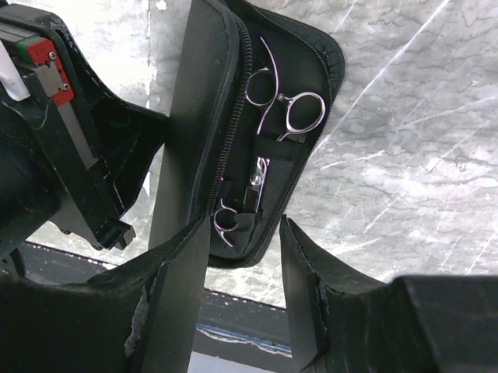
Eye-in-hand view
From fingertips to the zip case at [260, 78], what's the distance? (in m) 0.101 meters
